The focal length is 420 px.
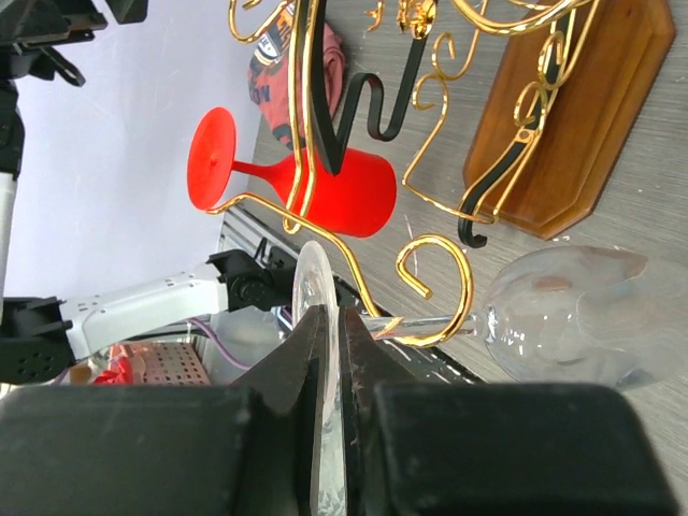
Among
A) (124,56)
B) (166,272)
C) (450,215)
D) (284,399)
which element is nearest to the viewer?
(284,399)

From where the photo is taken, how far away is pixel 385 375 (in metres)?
0.084

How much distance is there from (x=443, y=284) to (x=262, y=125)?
494 millimetres

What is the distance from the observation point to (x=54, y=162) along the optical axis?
68.9cm

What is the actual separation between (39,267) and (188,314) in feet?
1.240

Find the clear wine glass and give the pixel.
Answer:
(570, 317)

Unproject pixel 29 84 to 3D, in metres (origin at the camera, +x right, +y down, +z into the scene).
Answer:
(-0.464, -0.268, 0.627)

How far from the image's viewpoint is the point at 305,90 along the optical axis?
0.226m

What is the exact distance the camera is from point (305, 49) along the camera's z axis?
21.5 centimetres

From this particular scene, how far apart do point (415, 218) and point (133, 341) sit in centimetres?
74.7

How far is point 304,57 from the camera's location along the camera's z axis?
0.216 m

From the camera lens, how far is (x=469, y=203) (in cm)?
37.1

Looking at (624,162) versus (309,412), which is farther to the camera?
(624,162)

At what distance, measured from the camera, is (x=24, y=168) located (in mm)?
668

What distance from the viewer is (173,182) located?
82.4cm

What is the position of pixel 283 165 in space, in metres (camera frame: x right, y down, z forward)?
(-0.044, -0.078, 0.336)

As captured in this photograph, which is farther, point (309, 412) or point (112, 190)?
point (112, 190)

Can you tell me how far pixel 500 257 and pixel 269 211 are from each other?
1.521 ft
